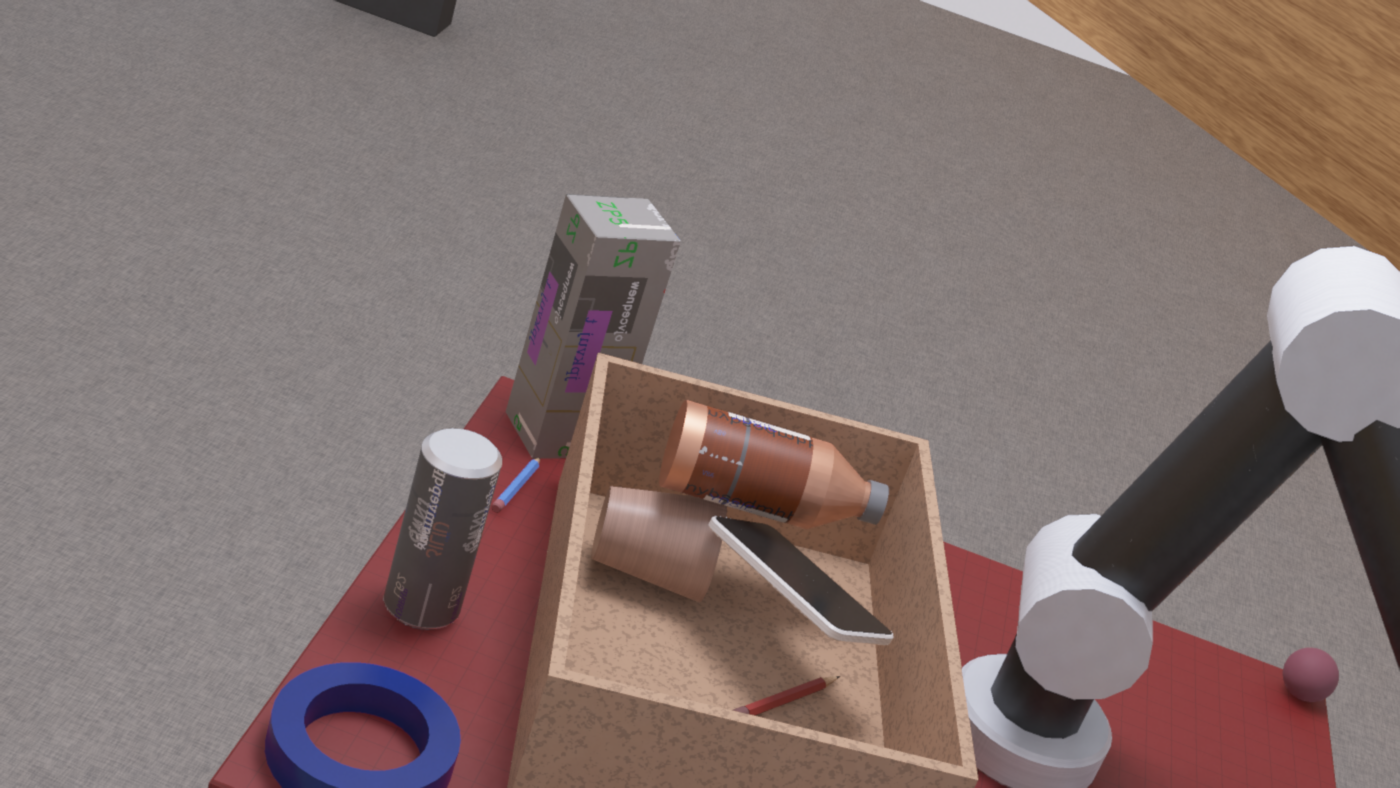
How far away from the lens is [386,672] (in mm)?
1184

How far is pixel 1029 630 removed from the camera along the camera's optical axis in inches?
49.19

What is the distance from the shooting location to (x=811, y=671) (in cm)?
134.6

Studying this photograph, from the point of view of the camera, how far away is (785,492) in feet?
4.338

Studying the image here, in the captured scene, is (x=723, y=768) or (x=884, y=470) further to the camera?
(x=884, y=470)

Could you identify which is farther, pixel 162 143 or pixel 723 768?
pixel 162 143

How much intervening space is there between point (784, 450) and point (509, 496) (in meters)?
0.225

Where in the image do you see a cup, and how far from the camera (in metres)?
(659,538), 1.332 metres

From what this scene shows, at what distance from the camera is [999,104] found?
494.7 centimetres

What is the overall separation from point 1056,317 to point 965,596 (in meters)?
2.495

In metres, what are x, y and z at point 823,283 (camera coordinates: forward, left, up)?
(3.727, -0.244, 0.218)

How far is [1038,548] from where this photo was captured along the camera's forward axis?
1303mm

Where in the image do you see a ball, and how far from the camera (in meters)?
(1310, 674), 1.476 meters

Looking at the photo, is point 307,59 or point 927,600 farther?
point 307,59

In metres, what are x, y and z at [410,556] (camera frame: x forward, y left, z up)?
(1.238, 0.190, -0.107)

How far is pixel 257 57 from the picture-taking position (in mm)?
3868

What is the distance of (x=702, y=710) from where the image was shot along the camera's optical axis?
1088mm

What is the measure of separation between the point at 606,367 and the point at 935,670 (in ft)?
1.120

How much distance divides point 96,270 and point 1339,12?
329.9cm
